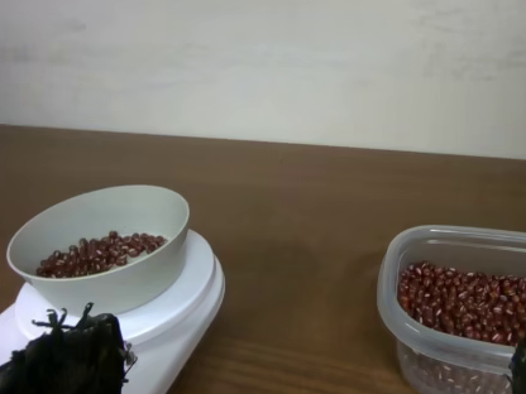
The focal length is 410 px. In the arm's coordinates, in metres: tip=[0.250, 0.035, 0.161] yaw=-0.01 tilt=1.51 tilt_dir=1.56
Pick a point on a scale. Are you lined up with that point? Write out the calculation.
Scale: at (165, 327)
Going straight down, the gripper lands: below the image
Offset right in the image ≈ -0.114 m
Offset up in the image ≈ 0.134 m
Image right, in the arm's axes = (cos(yaw), sin(yaw)) = (cos(-0.01), sin(-0.01)) = (1.000, -0.010)
Image up, in the arm's axes = (-sin(yaw), cos(yaw)) = (0.010, 1.000)
Move = offset right · image right + offset up · image up = -0.114 · (1.000, -0.010) + 0.134 · (0.010, 1.000) = (-0.113, 0.135) m
New position = tip + move = (0.250, 0.035) + (-0.113, 0.135) = (0.137, 0.170) m
Length of the move = √((-0.113)² + 0.135²) = 0.176 m
Lined up (within 0.02 m)? 0.176 ≥ 0.02, so no
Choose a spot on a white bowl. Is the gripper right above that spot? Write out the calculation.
White bowl: at (139, 208)
Going straight down, the gripper lands: below the image
Offset right in the image ≈ -0.162 m
Offset up in the image ≈ 0.231 m
Image right, in the arm's axes = (cos(yaw), sin(yaw)) = (cos(-0.01), sin(-0.01)) = (1.000, -0.010)
Image up, in the arm's axes = (-sin(yaw), cos(yaw)) = (0.010, 1.000)
Move = offset right · image right + offset up · image up = -0.162 · (1.000, -0.010) + 0.231 · (0.010, 1.000) = (-0.160, 0.233) m
New position = tip + move = (0.250, 0.035) + (-0.160, 0.233) = (0.090, 0.268) m
Length of the move = √((-0.160)² + 0.233²) = 0.283 m
Lined up (within 0.02 m)? 0.283 ≥ 0.02, so no
